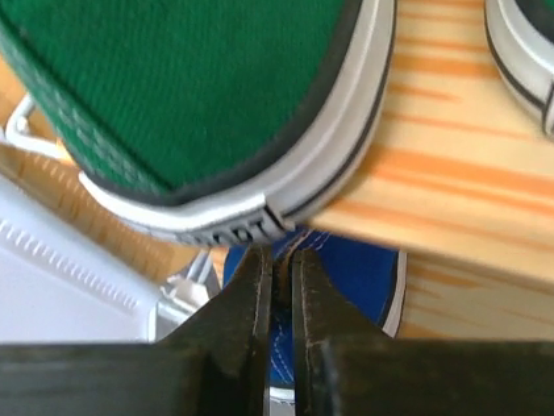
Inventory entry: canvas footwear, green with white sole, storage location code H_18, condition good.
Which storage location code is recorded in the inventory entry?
H_18
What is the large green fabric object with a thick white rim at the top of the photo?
A canvas shoe
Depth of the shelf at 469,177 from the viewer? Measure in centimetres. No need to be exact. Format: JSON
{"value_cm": 10}
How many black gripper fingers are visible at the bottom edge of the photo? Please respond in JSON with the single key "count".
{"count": 2}
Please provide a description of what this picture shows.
The picture shows a close view of a green shoe with a white sole on a pale wooden shelf, with a blue shoe below it, part of another shoe at the upper right, a white plastic object at the left, and a black gripper at the bottom.
